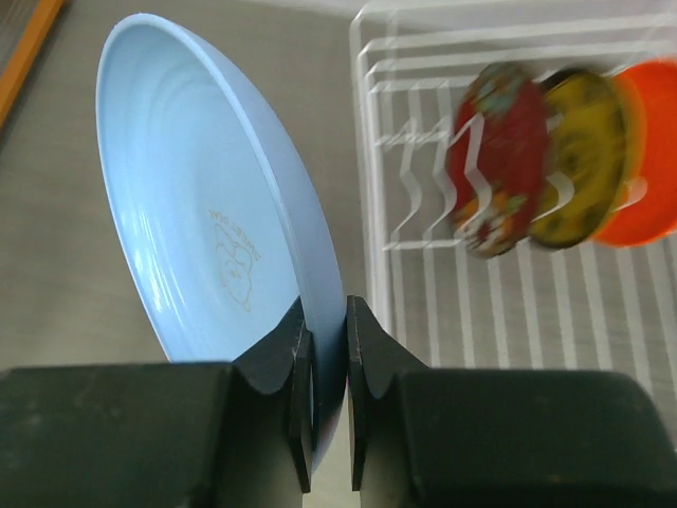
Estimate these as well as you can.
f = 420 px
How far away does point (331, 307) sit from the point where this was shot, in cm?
The camera is 11.4 centimetres from point (331, 307).
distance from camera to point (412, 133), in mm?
Roughly 440 millimetres from the viewpoint.
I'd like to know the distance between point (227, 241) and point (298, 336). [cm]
My estimate is 10.8 centimetres.
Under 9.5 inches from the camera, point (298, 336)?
Yes
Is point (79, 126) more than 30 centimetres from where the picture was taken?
Yes
